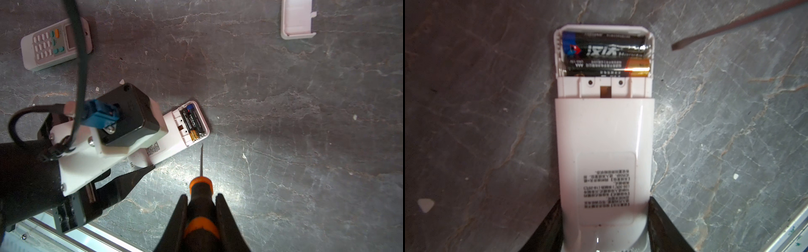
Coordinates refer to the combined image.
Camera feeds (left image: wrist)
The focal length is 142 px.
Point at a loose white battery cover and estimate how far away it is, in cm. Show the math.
Location: (297, 20)
Edges: (280, 20), (311, 20)
Span in the image = 311 - 280 = 31 px
Actual span ≈ 3.9 cm
Depth = focal length × actual span / span in the image = 142 × 3.9 / 31 = 17.9 cm
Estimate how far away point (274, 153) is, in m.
0.192
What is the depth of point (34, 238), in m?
0.271
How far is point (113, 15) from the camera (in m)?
0.232
